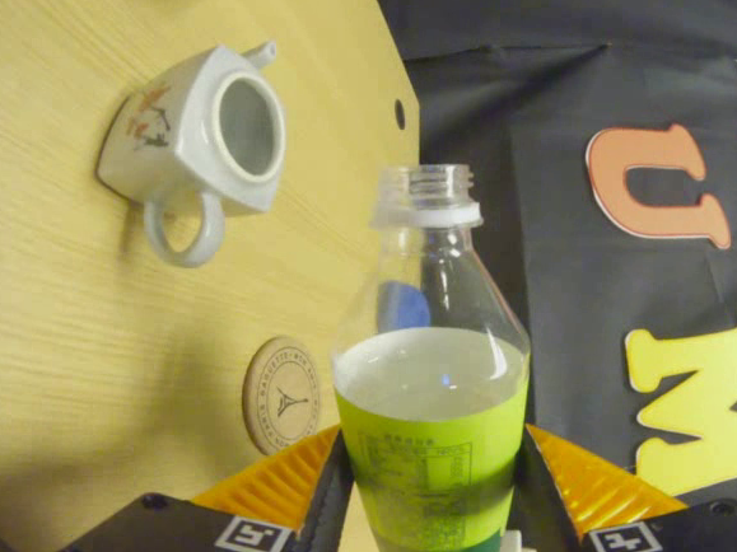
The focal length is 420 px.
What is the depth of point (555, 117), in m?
0.721
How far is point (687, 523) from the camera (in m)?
0.060
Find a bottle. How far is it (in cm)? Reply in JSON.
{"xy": [430, 351], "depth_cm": 10.0}
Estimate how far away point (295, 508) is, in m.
0.082
